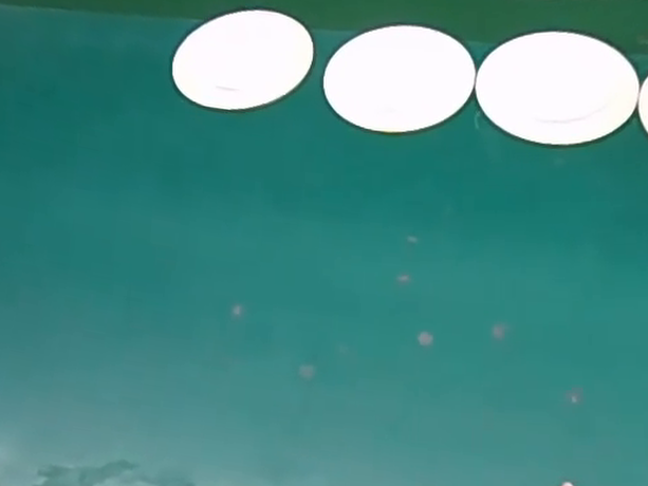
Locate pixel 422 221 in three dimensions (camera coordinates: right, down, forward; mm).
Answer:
(60, -13, 487)

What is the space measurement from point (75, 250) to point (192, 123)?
12.2cm

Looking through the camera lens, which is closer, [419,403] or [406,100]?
[419,403]

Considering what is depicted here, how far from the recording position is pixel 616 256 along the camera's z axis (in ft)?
1.50

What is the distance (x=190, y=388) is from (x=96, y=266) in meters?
0.10

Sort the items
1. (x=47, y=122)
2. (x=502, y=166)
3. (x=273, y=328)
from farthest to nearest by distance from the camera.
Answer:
(x=47, y=122), (x=502, y=166), (x=273, y=328)

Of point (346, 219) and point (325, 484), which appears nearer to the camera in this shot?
point (325, 484)

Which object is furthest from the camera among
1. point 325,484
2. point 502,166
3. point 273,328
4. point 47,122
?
point 47,122

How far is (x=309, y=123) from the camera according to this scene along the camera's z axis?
545 millimetres

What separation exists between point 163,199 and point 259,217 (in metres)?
0.07

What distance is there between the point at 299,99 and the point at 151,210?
0.13 m

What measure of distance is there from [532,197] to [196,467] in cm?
25.1

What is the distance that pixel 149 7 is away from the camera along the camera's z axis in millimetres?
649

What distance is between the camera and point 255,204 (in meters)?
0.51

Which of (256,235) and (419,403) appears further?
(256,235)

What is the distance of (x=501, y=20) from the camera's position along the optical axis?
0.60 meters

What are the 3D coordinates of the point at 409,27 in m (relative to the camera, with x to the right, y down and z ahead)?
(0.062, -0.157, 0.583)

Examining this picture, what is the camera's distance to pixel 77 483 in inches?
16.53

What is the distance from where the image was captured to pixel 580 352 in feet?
1.41

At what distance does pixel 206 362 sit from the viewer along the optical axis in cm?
44.7

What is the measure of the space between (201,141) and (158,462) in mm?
224

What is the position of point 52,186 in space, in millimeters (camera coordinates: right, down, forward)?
(-181, -38, 531)

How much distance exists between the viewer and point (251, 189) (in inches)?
20.37
